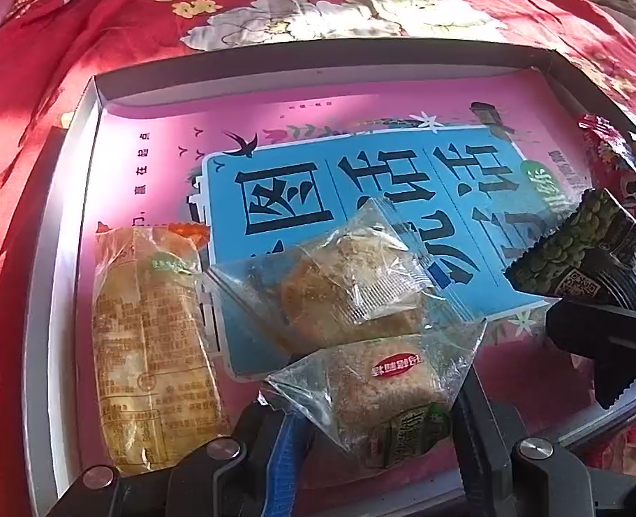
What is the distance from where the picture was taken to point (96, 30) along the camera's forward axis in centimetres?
27.5

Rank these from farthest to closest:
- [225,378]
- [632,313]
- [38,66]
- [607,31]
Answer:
[607,31] → [38,66] → [225,378] → [632,313]

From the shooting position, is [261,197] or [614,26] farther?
[614,26]

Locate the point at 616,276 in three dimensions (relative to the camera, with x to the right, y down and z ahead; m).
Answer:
(0.097, 0.006, 0.117)

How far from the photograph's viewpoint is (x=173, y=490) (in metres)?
0.07

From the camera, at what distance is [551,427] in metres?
0.13

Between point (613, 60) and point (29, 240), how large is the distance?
0.51 metres

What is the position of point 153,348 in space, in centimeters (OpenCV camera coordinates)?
(-5.0, 2.7, 12.2)

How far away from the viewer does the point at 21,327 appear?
0.457 feet

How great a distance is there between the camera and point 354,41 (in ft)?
0.75

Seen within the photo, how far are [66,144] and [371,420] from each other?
0.17m

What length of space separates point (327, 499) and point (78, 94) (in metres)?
0.25

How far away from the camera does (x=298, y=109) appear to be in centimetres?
22.6

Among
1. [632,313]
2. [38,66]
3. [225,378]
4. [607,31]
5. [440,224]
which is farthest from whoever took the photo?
[607,31]

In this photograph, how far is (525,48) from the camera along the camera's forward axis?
244 mm

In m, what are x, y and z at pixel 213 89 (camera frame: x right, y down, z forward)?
(-0.061, -0.094, 0.226)

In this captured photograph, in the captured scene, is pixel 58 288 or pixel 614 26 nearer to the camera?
pixel 58 288

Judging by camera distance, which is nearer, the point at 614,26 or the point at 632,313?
the point at 632,313

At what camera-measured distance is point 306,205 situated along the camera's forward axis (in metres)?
0.19

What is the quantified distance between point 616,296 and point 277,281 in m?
0.11

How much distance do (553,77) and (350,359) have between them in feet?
0.84

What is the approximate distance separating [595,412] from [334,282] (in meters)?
0.10

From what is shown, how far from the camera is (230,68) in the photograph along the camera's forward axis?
221 mm
